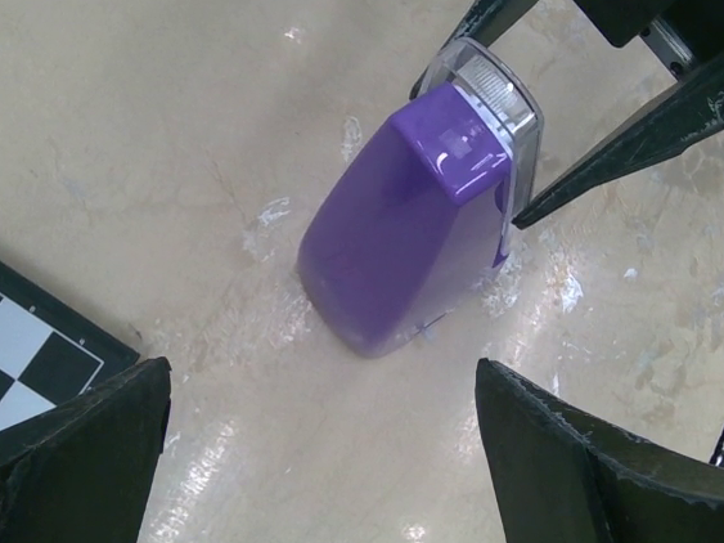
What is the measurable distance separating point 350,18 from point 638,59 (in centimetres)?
21.9

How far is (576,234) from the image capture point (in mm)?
394

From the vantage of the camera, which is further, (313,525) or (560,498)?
(313,525)

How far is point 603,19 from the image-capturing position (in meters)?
0.221

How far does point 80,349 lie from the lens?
1.065ft

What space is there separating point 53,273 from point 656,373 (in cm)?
41.2

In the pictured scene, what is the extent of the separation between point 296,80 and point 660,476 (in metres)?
0.364

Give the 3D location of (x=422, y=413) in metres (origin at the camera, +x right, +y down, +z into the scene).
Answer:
(0.040, 0.094, 0.363)

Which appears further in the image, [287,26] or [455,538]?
[287,26]

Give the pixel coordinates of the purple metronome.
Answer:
(401, 234)

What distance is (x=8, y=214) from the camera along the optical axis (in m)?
0.352

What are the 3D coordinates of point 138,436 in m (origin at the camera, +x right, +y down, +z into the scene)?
(-0.051, 0.038, 0.123)

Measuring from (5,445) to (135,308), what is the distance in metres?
0.279

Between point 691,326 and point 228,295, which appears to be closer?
point 228,295

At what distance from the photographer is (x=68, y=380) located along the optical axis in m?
0.321

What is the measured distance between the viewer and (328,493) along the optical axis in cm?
34.8

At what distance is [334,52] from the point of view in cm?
39.5

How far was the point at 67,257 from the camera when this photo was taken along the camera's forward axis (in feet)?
1.155
